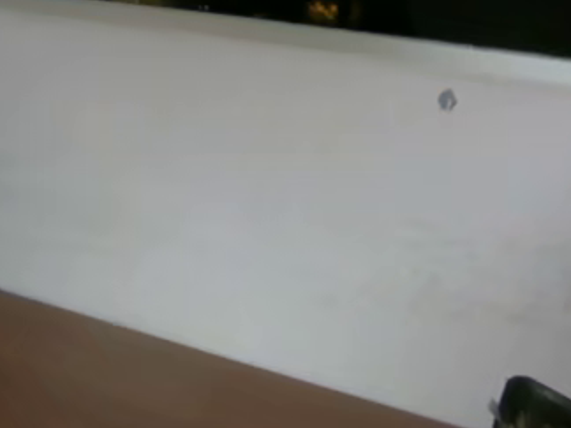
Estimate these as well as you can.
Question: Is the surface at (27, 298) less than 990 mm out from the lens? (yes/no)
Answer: yes

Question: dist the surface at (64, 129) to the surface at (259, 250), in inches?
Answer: Best guess: 11 in.

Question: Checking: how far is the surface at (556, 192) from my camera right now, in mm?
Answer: Estimated at 586 mm.

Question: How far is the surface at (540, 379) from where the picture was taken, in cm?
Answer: I'd say 62 cm.

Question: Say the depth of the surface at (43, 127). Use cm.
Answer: It's roughly 68 cm from the lens.

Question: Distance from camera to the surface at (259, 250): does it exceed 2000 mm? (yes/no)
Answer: no

